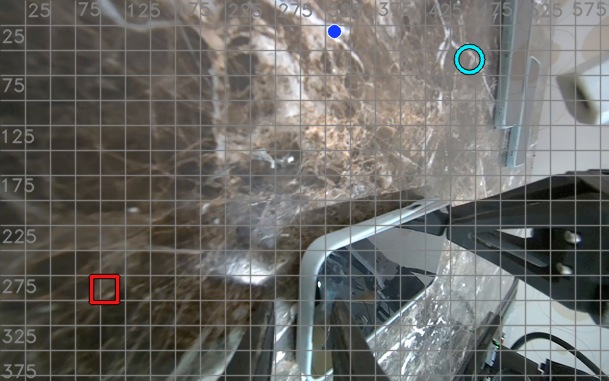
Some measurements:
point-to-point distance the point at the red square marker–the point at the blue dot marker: 12.9 centimetres
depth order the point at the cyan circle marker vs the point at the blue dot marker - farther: the point at the cyan circle marker
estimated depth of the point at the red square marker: 6.3 centimetres
